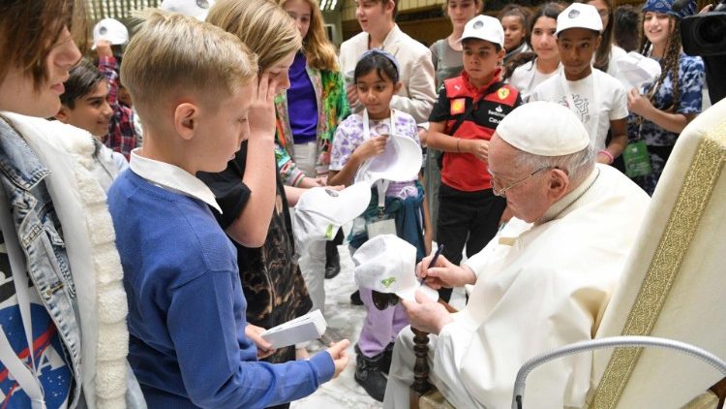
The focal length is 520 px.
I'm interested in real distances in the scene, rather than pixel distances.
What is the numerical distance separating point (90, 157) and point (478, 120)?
2.08 metres

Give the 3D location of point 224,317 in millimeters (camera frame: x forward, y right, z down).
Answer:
(912, -244, 198)

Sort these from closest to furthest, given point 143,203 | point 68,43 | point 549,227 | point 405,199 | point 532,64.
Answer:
point 68,43 < point 143,203 < point 549,227 < point 405,199 < point 532,64

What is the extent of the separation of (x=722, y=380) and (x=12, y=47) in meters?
1.64

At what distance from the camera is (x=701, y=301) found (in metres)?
1.12

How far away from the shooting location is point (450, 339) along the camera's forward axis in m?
1.48

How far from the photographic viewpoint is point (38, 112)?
758mm

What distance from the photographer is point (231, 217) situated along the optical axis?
1239mm

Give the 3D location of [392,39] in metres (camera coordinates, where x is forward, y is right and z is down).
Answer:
(3.09, 0.18, -0.98)

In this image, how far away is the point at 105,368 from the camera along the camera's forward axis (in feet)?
2.93

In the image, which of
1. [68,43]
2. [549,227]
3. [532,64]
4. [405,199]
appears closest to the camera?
[68,43]

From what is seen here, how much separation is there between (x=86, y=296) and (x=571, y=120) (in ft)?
4.11

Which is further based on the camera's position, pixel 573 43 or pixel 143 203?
pixel 573 43

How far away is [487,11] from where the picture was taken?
5691 mm

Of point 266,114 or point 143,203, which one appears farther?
point 266,114

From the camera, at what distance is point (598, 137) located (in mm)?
2762

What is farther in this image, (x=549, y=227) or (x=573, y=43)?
(x=573, y=43)

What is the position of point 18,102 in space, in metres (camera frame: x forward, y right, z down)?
(0.72, -0.48, -0.14)

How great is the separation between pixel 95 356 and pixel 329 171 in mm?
1710

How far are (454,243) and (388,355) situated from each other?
28.6 inches

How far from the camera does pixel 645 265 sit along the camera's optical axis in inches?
44.3

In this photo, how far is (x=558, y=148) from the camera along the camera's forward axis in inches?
55.3

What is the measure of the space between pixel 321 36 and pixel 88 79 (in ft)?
3.48
